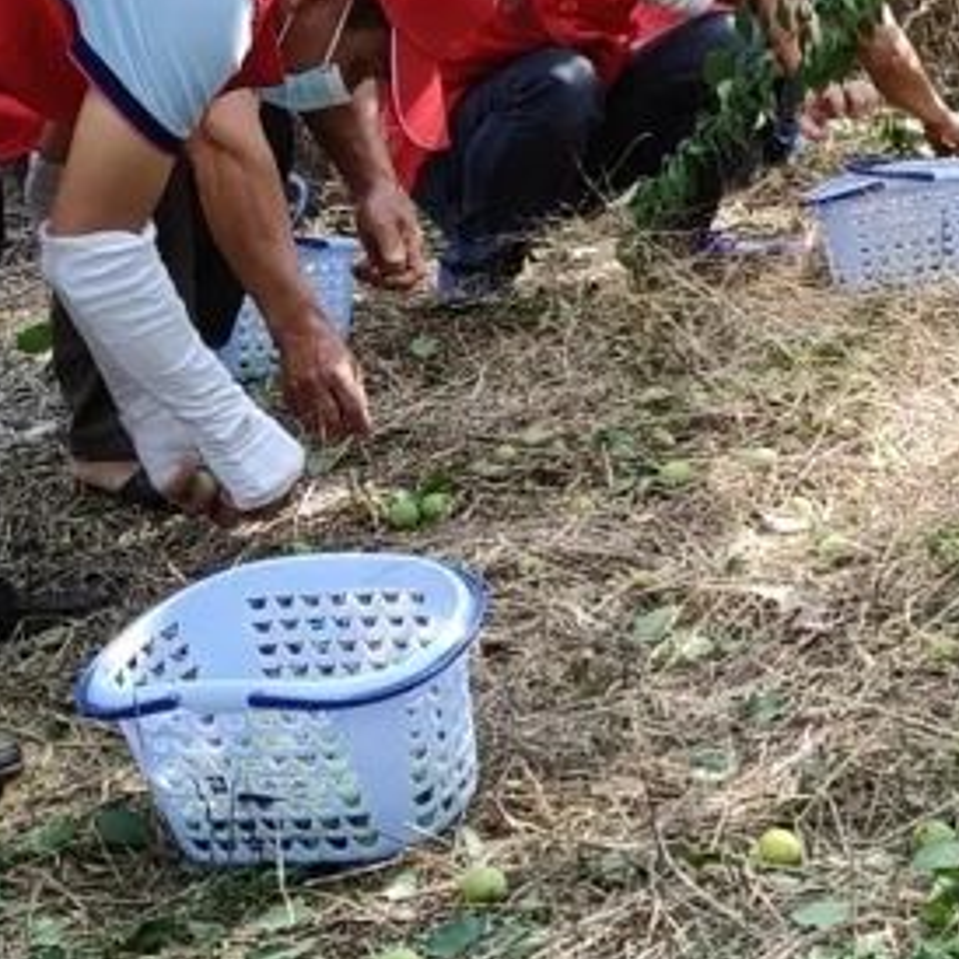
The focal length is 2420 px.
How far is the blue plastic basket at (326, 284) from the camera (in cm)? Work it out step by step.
Edge pixels: (355, 240), (238, 381)
Physical size ≈ 30.6 cm
Size in the image = √((355 - 238)² + (381 - 240)²) = 183 px
Depth = focal length × physical size / size in the image = 2420 × 30.6 / 183 = 404.7 cm
